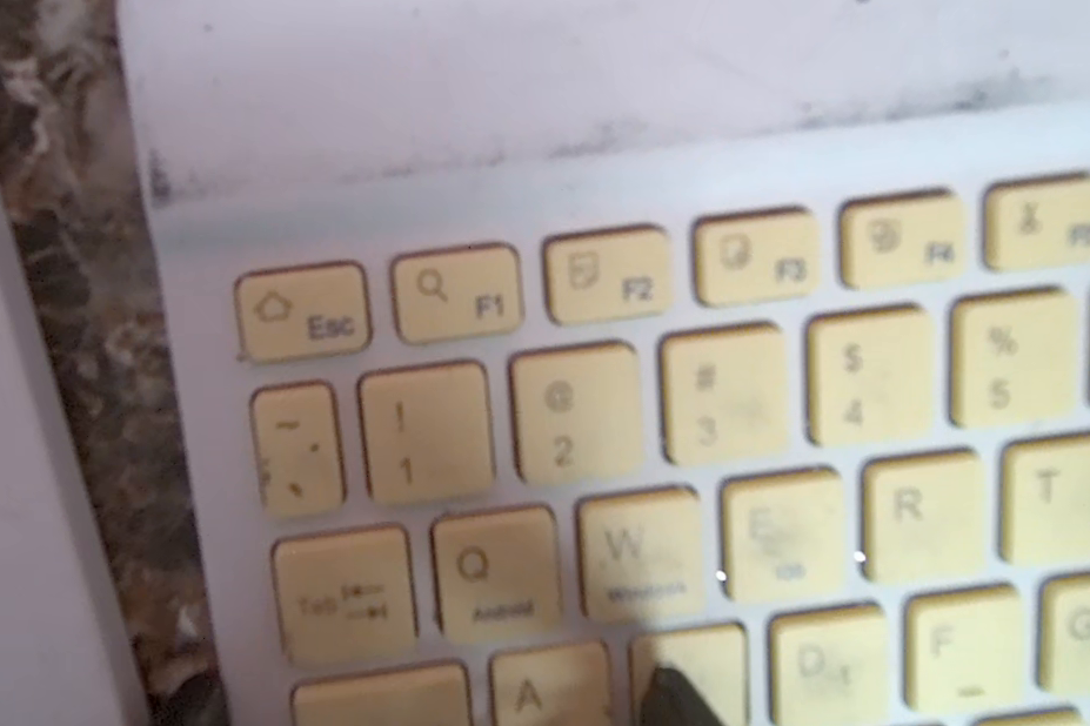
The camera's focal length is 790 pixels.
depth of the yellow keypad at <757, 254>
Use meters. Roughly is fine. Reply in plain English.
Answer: The yellow keypad at <757, 254> sits 0.08 m from the camera.
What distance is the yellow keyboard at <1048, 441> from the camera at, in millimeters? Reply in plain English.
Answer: From the lens, the yellow keyboard at <1048, 441> is about 88 mm away.
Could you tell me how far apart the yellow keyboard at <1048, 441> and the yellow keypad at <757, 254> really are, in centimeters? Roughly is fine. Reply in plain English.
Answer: distance from the yellow keyboard at <1048, 441> to the yellow keypad at <757, 254> is roughly 4 cm
